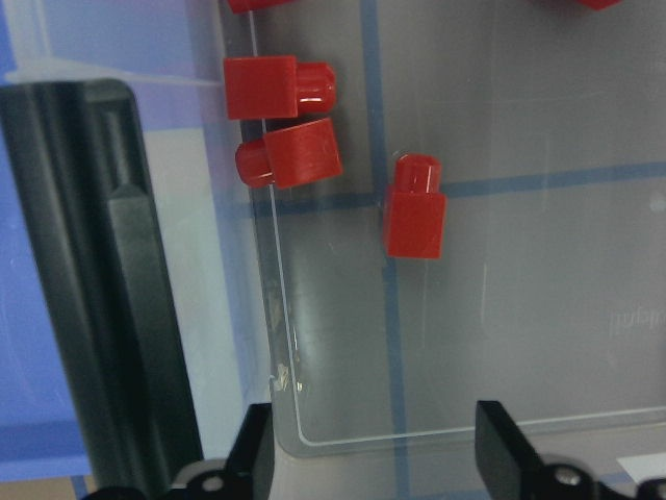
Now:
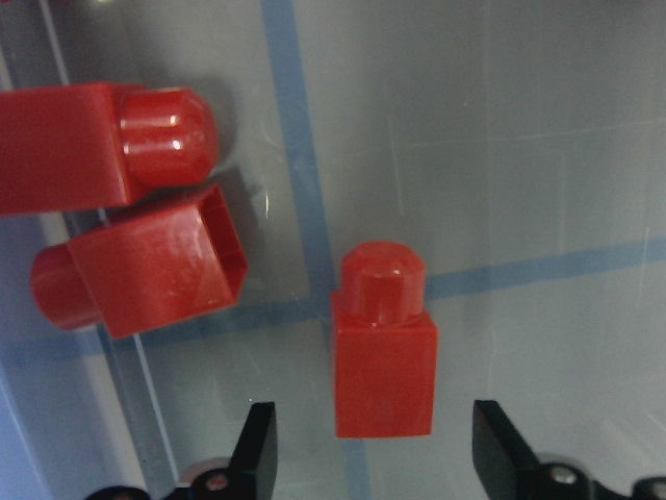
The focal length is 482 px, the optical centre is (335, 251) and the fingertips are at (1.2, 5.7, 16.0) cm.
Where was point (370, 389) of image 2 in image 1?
[406, 227]
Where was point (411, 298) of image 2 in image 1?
[433, 180]
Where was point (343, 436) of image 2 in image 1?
[389, 255]
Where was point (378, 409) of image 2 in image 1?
[409, 240]
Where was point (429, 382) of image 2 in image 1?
[439, 226]
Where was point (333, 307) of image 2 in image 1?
[387, 193]
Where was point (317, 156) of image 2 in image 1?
[384, 106]
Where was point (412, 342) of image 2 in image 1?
[431, 202]
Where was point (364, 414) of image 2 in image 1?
[402, 242]
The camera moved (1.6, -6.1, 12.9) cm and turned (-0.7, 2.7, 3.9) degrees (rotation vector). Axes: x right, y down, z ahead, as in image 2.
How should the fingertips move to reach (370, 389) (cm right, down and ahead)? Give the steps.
Match in image 1: (406, 227)
Lens distortion: small
Without the rotation = (406, 227) rotated by (0.7, -2.7, -3.9) degrees = (381, 217)
Parallax in y = 217 - 389 = -172 px
Pixels from centre = 217 - 251 = -34 px
Depth = (focal length · move down - pixels from centre · move ahead) / parallax = (482 · (-6.1) - (-34) · 12.9) / (-172) = (-2940.2 - (-438.6)) / (-172) = -2501.6 / (-172) = 14.5 cm
Right of the camera = (x - centre x) · depth / focal length = (370 - 335) · 14.5 / 482 = 1.1 cm
Down from the camera = (y - centre y) · depth / focal length = (389 - 251) · 14.5 / 482 = 4.2 cm
From the fingertips = (right, down, depth) - fingertips = (1.1, 4.2, 14.5) - (1.2, 5.7, 16.0) = (-0.1, -1.5, -1.5) cm
Would the fingertips close on that exact spot? maybe
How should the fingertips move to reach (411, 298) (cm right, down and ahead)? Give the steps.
Match in image 1: (433, 180)
Lens distortion: small
Without the rotation = (433, 180) rotated by (0.7, -2.7, -3.9) degrees = (405, 169)
Parallax in y = 169 - 298 = -129 px
Pixels from centre = 169 - 251 = -82 px
Depth = (focal length · move down - pixels from centre · move ahead) / parallax = (482 · (-6.1) - (-82) · 12.9) / (-129) = (-2940.2 - (-1057.8)) / (-129) = -1882.4 / (-129) = 14.6 cm
Right of the camera = (x - centre x) · depth / focal length = (411 - 335) · 14.6 / 482 = 2.3 cm
Down from the camera = (y - centre y) · depth / focal length = (298 - 251) · 14.6 / 482 = 1.4 cm
From the fingertips = (right, down, depth) - fingertips = (2.3, 1.4, 14.6) - (1.2, 5.7, 16.0) = (1.1, -4.3, -1.4) cm
Would the fingertips close on that exact spot? no
